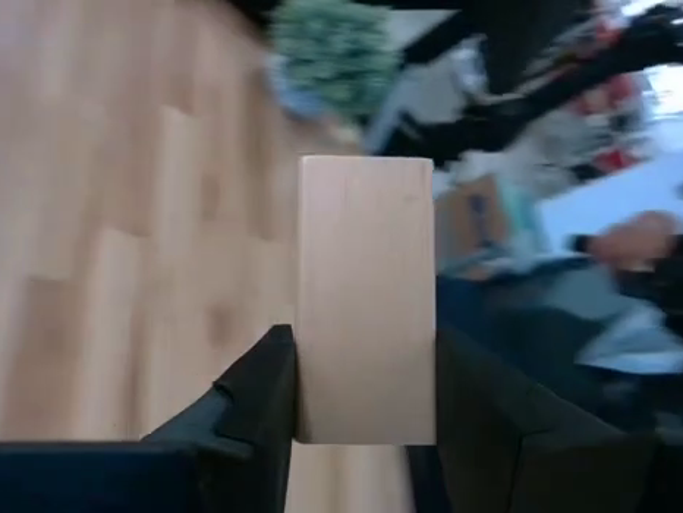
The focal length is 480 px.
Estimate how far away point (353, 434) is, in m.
0.10
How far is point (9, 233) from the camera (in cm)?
29.3
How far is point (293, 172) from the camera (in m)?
0.55
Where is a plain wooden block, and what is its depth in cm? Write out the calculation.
Location: (365, 317)
Endpoints: (364, 157), (364, 443)
Apparent size = 443 - 157 = 286 px
True size ~ 6.2 cm
Depth = focal length * true size / apparent size = 480 * 6.2 / 286 = 10.4 cm
